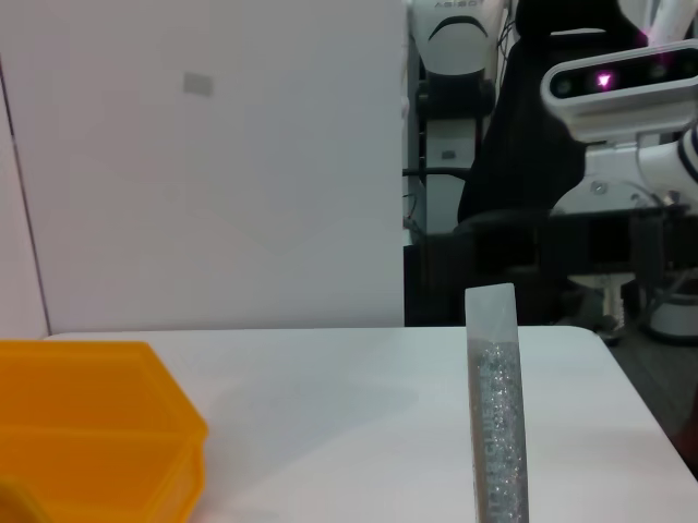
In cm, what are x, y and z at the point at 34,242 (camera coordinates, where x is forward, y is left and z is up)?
(72.4, 33.2, 2.4)

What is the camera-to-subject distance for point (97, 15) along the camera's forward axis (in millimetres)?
644

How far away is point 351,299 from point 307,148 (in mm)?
173

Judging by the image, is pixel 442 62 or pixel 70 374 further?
pixel 442 62

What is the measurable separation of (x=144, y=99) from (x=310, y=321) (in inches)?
11.47

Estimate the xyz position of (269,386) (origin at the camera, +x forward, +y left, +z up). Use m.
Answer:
(0.610, 0.066, -0.112)

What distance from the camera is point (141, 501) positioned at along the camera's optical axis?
1.447 feet

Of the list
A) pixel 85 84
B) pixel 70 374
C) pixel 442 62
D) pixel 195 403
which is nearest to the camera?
pixel 70 374

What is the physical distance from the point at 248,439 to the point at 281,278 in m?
0.23

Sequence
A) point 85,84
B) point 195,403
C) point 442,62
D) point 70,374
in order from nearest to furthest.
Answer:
point 70,374
point 195,403
point 85,84
point 442,62

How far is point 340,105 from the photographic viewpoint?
66.9cm

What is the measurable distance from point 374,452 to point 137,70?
0.43 metres

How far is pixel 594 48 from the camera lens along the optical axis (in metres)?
1.62

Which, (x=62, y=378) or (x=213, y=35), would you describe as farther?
(x=213, y=35)

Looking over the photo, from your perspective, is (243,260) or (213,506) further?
(243,260)

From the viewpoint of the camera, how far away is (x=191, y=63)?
65.9 centimetres

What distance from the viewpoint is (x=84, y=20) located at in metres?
0.65

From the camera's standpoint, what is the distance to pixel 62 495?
0.45 m

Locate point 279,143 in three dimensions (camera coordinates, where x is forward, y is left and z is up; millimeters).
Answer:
(683, 64, 125)

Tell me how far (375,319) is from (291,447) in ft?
0.83

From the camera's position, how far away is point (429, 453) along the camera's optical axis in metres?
0.50

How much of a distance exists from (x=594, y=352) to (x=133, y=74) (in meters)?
0.53

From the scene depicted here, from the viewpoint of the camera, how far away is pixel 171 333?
28.90 inches
